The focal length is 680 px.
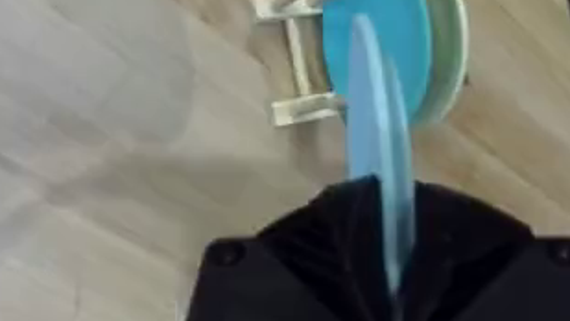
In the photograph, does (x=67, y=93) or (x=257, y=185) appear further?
(x=257, y=185)

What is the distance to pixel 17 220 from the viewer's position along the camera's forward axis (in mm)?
410

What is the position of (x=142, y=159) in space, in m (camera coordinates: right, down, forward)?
(-0.084, -0.001, 0.428)

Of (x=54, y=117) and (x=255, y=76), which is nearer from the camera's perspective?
(x=54, y=117)

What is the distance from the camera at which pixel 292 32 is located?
441 millimetres

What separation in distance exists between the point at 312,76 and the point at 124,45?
4.64 inches

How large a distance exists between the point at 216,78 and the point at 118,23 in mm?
65

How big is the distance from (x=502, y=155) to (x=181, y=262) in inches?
9.70

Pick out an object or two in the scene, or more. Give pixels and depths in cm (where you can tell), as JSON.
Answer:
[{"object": "dish rack", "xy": [294, 61], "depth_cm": 44.5}, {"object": "cream-coloured plate", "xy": [449, 13], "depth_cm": 36.0}, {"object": "teal plate", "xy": [391, 4], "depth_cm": 37.3}, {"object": "pale sky-blue plate", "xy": [380, 131]}]

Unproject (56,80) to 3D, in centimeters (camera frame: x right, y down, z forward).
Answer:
(-13.0, -4.7, 41.4)

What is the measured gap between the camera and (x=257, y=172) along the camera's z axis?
446 millimetres

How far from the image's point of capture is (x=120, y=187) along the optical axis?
0.424 meters

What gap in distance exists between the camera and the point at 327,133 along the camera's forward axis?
18.07 inches

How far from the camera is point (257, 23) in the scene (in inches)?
17.50

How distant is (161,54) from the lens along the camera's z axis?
429 millimetres

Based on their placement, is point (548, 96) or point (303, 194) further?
point (548, 96)

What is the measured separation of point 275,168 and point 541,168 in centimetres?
21.5

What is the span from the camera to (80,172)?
16.45 inches
